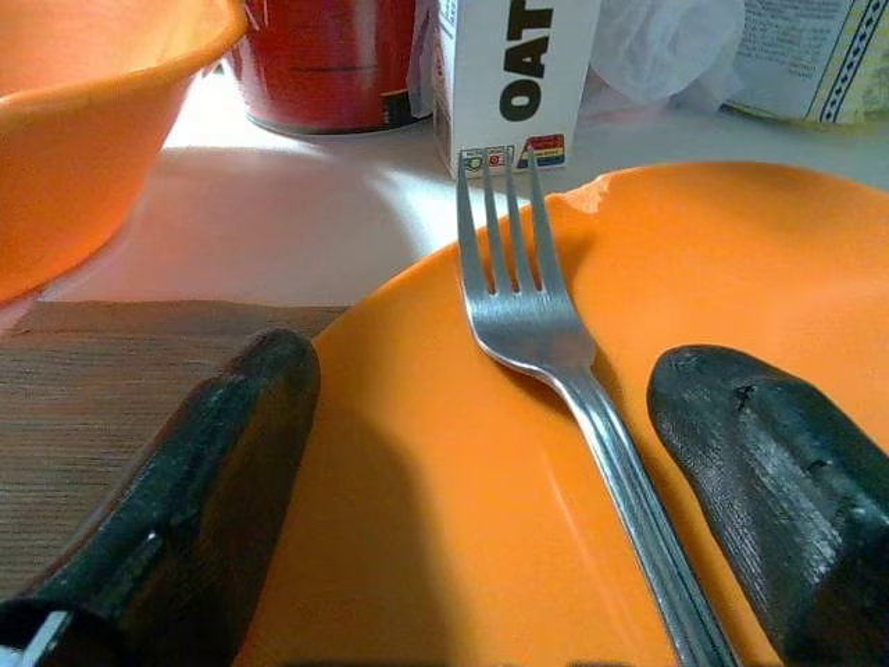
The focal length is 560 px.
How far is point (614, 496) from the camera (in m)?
0.090
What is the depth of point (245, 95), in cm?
23.0
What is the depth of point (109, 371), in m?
0.127
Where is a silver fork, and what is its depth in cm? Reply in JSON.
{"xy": [525, 325], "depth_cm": 12.1}
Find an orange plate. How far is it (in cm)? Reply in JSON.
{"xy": [452, 535], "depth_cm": 9.0}
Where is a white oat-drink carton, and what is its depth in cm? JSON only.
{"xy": [510, 61], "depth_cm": 17.8}
